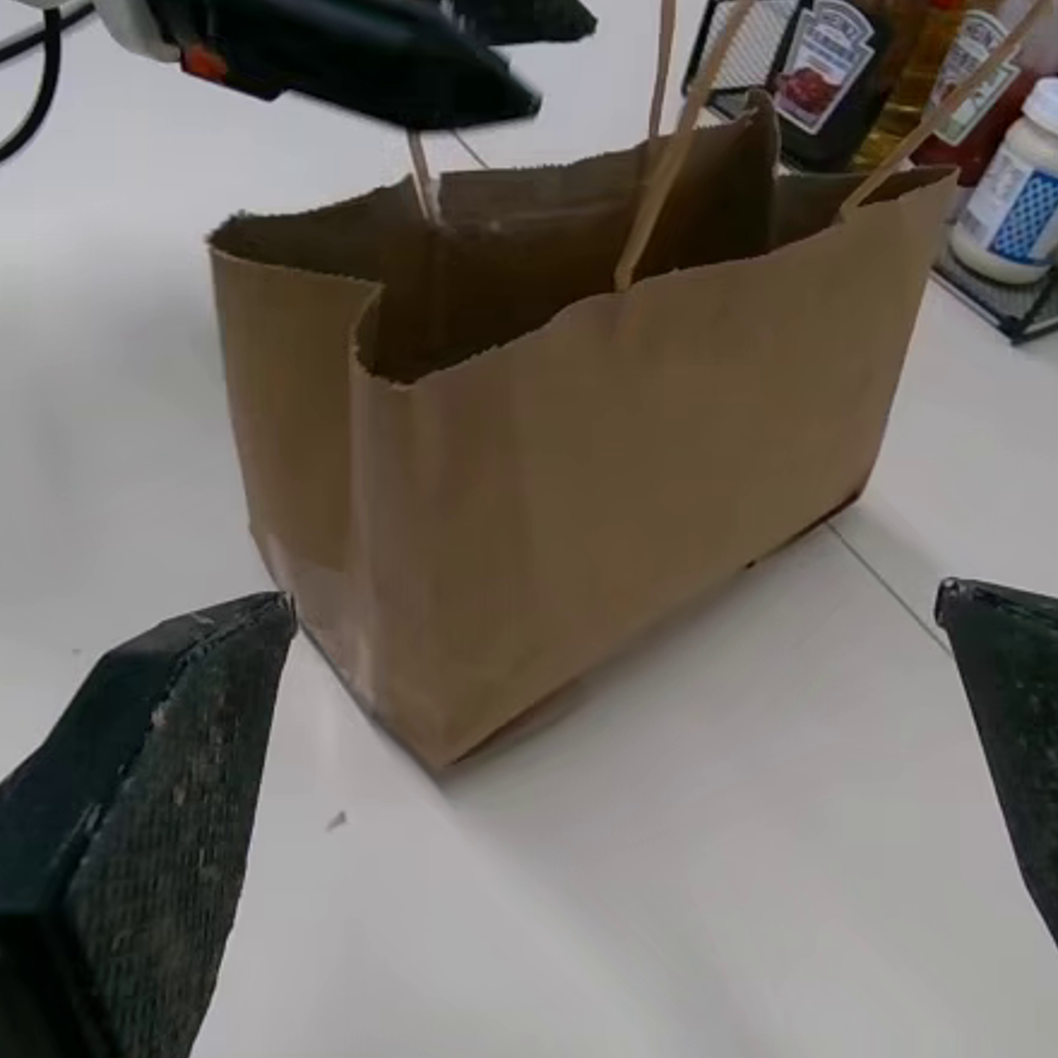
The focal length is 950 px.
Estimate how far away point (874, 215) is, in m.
0.28
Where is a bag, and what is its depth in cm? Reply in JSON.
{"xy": [510, 460], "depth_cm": 22.8}
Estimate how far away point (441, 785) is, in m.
0.28
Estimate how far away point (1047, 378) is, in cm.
50.3
